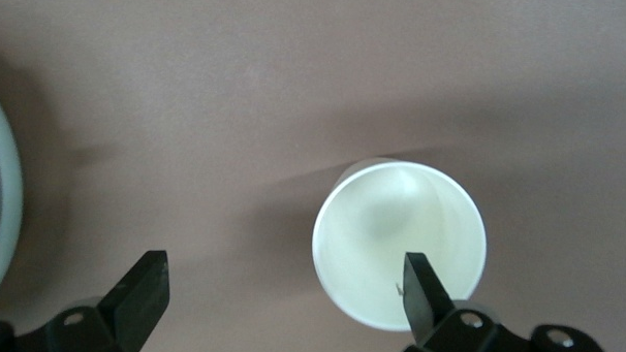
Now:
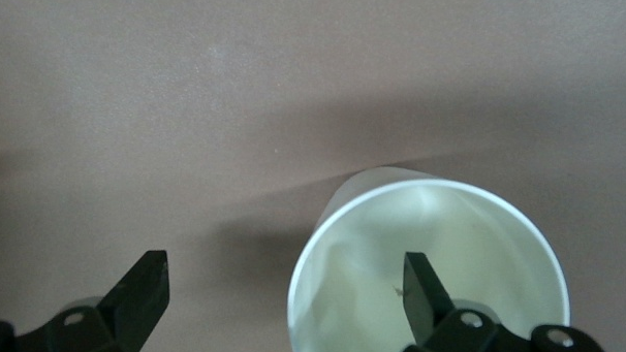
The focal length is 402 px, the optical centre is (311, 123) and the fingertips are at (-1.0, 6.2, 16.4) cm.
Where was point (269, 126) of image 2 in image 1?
[291, 127]
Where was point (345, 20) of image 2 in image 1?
[348, 49]
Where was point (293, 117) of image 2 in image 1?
[310, 120]
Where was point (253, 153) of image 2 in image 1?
[280, 147]
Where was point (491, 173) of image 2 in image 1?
[455, 162]
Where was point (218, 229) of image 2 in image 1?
[253, 204]
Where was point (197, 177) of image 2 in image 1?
[238, 165]
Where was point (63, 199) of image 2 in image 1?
[137, 181]
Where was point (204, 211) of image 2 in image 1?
[242, 190]
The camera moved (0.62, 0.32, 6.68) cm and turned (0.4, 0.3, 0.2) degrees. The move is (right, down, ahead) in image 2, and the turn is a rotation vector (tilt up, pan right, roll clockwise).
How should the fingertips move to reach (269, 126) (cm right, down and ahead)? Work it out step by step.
Same point in image 1: (291, 127)
Lens distortion: small
Corrected for the turn = (291, 127) rotated by (-0.4, -0.3, -0.2) degrees = (289, 130)
Shift in x = 289 − 269 = 20 px
Pixels from centre = 289 − 311 = -22 px
Depth = (focal length × move right − pixels from centre × move ahead) ÷ shift = (402 × 0.62 − (-22) × 6.68) ÷ 20 = (249.24 − (-146.96)) ÷ 20 = 396.2 ÷ 20 = 19.8 cm
Right of the camera = (x − centre x) × depth ÷ focal length = (269 − 311) × 19.8 ÷ 402 = -2.1 cm
Down from the camera = (y − centre y) × depth ÷ focal length = (126 − 123) × 19.8 ÷ 402 = 0.1 cm
From the fingertips = (right, down, depth) − fingertips = (-2.1, 0.1, 19.8) − (-1.0, 6.2, 16.4) = (-1.1, -6.1, 3.4) cm
Would the fingertips close on that exact spot? no
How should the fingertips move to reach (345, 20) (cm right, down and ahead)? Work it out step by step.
Same point in image 1: (348, 49)
Lens distortion: small
Corrected for the turn = (348, 49) rotated by (-0.4, -0.3, -0.2) degrees = (346, 52)
Shift in y = 52 − 20 = 32 px
Pixels from centre = 52 − 123 = -71 px
Depth = (focal length × move down − pixels from centre × move ahead) ÷ shift = (402 × 0.32 − (-71) × 6.68) ÷ 32 = (128.64 − (-474.28)) ÷ 32 = 602.92 ÷ 32 = 18.8 cm
Right of the camera = (x − centre x) × depth ÷ focal length = (345 − 311) × 18.8 ÷ 402 = 1.6 cm
Down from the camera = (y − centre y) × depth ÷ focal length = (20 − 123) × 18.8 ÷ 402 = -4.8 cm
From the fingertips = (right, down, depth) − fingertips = (1.6, -4.8, 18.8) − (-1.0, 6.2, 16.4) = (2.6, -11.0, 2.4) cm
Would the fingertips close on that exact spot? no
